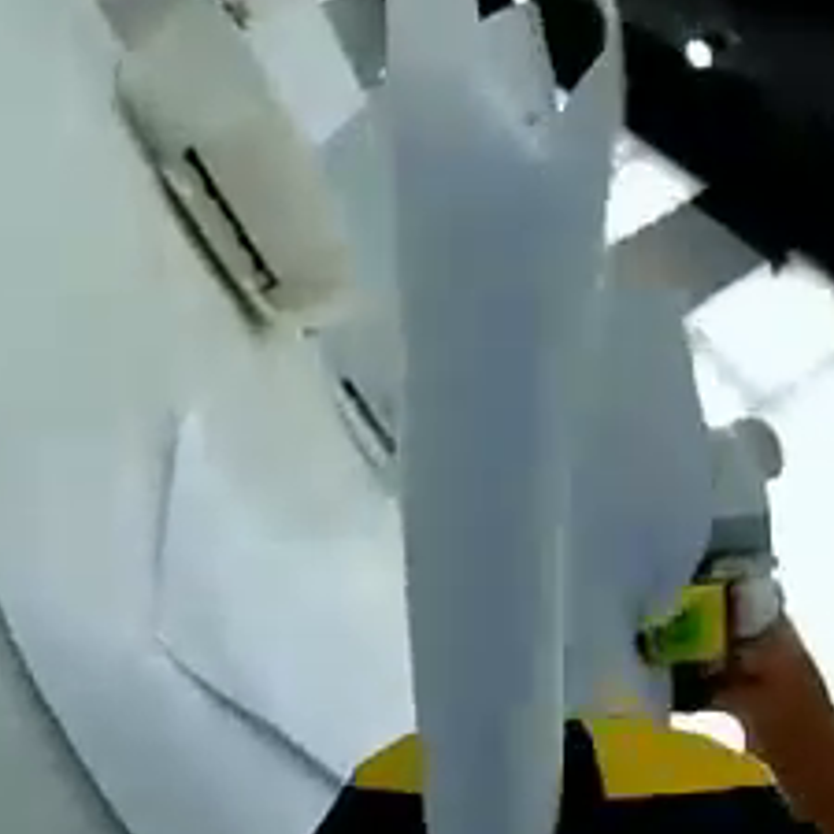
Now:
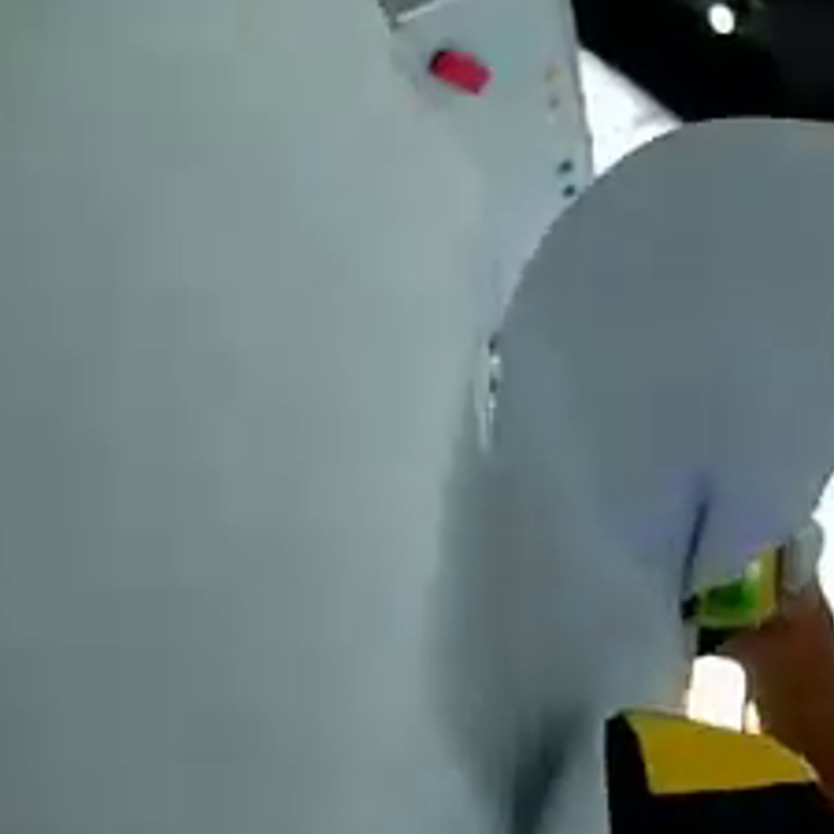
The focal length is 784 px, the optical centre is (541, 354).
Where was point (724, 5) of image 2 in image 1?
[701, 40]
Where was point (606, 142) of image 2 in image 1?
hidden
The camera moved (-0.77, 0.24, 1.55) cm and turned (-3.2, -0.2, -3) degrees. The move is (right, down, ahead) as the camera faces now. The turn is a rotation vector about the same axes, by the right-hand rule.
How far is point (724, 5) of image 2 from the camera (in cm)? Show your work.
Match in image 1: (701, 40)
Lens distortion: too large to triangulate
Estimated depth ≈ 337.5 cm
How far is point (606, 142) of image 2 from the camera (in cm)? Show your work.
Match in image 1: hidden, so can't triangulate
Estimated depth ≈ 433.0 cm
